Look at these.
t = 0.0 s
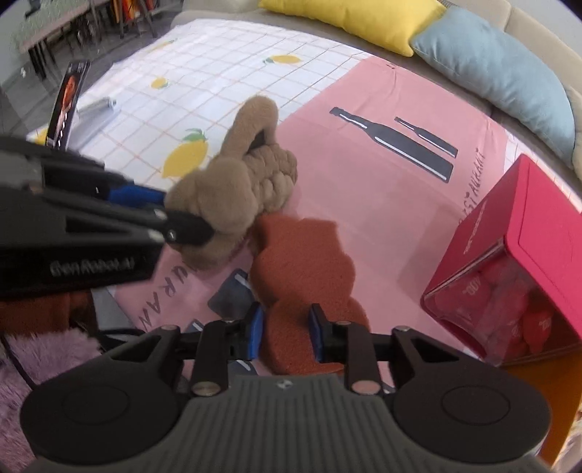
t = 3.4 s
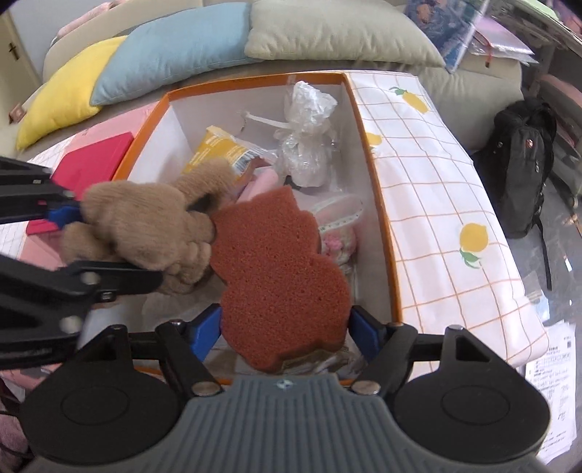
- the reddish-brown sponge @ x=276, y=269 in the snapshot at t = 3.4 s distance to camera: 5.3 inches
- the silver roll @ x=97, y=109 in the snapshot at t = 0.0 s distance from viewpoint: 12.3 inches
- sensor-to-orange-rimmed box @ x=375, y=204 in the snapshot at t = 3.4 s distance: 7.0 inches
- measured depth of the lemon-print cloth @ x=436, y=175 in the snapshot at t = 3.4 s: 12.6 inches
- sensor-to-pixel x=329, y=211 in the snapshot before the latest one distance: 10.2 inches
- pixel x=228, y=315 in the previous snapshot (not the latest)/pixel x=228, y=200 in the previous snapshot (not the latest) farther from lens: pixel x=228, y=315 in the previous snapshot (not the latest)
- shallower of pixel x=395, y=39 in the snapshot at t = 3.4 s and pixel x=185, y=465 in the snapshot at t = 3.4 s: pixel x=185, y=465 in the snapshot at t = 3.4 s
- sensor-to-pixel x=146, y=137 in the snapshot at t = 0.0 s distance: 12.1 inches
